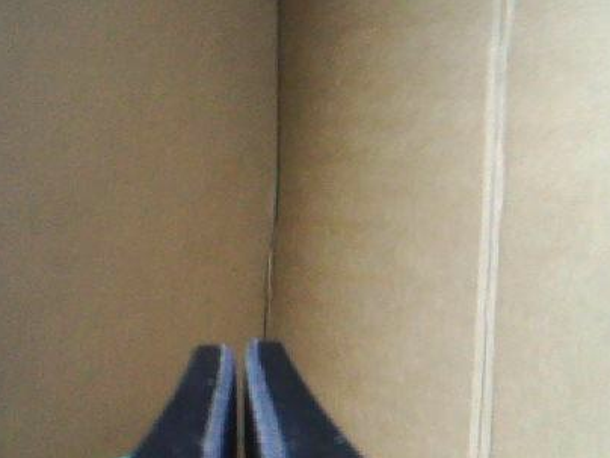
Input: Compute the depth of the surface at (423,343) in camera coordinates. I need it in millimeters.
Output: Roughly 248 mm
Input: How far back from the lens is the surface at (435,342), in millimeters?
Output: Roughly 245 mm
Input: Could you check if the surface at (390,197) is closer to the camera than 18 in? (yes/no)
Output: Yes
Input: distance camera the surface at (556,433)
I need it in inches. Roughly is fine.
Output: Roughly 9 in
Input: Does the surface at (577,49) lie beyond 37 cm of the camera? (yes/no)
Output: No
